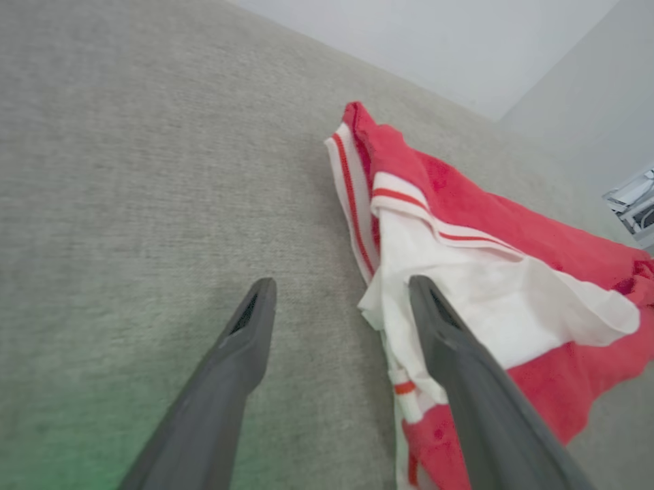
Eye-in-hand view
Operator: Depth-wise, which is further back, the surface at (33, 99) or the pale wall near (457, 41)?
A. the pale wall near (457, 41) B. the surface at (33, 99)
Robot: A.
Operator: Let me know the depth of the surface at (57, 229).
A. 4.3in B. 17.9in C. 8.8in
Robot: A.
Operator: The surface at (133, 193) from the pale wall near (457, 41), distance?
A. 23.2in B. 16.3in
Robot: A.
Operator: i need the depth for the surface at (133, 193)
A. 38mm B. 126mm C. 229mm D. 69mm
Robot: B.
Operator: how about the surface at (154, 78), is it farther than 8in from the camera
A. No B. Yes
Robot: A.
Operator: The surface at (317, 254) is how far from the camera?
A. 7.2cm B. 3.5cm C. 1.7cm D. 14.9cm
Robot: D.
